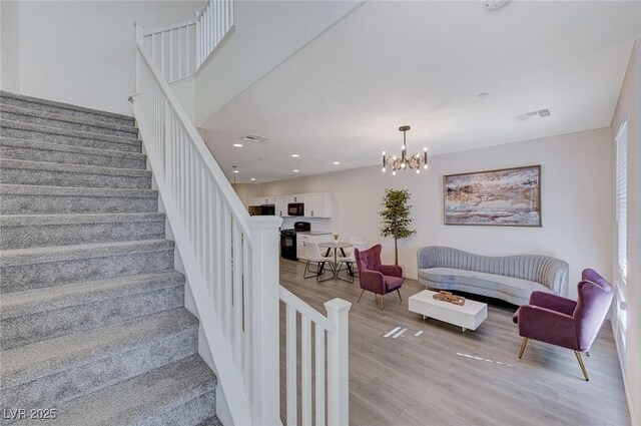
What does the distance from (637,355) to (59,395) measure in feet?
10.6

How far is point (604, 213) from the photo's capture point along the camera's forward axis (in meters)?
3.66

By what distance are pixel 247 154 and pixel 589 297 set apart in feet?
16.5

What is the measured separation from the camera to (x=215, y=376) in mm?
1300

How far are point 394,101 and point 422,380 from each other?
103 inches

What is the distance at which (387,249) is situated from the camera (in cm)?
639

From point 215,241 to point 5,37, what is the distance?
4.38 meters

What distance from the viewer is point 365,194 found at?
6.80 metres

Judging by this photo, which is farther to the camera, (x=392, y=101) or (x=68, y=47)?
(x=68, y=47)

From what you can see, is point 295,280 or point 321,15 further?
point 295,280

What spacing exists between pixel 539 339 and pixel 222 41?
14.5ft

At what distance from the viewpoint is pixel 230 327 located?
1330 millimetres

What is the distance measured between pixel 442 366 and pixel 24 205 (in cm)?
350

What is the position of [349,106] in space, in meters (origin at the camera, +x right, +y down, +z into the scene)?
(0.30, -1.11, 2.83)

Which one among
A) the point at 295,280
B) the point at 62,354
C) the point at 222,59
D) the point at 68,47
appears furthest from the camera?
the point at 295,280

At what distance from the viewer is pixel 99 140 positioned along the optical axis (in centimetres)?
240

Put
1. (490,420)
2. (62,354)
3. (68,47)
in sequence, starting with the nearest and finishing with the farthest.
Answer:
(62,354) → (490,420) → (68,47)

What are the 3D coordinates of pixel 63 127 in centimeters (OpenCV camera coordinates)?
(-229, -76, 241)

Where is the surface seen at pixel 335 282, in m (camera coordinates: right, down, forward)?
(0.31, 1.46, 5.70)

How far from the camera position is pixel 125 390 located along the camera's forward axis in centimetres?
118

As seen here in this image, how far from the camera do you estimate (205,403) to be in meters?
1.27

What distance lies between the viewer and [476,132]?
12.6 ft

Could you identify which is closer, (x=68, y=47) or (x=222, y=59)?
(x=222, y=59)
